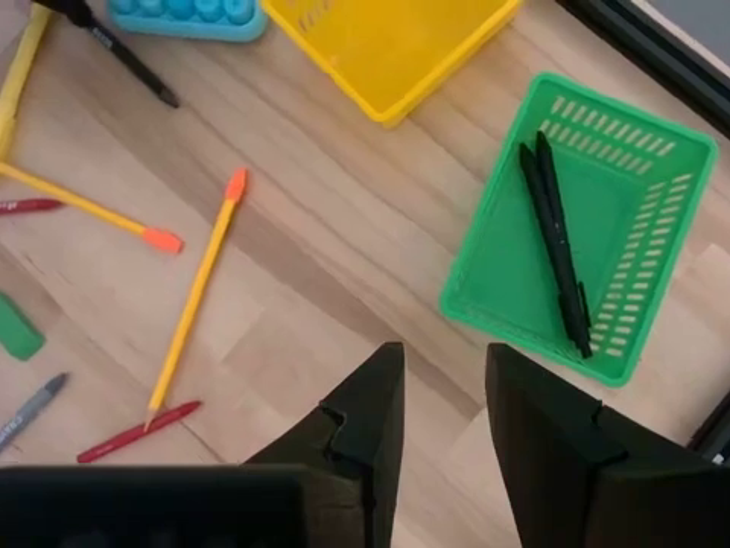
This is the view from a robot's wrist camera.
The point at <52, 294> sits 13.9 in from the camera.
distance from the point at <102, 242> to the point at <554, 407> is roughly 13.9 in
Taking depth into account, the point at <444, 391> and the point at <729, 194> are 9.3 in apart.
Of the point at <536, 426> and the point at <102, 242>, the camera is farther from the point at <102, 242>.
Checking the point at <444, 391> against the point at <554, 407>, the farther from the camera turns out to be the point at <444, 391>.
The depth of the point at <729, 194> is 12.4 in.
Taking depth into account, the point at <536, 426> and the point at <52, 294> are 14.5 in apart.
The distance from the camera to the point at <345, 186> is 13.4 in.
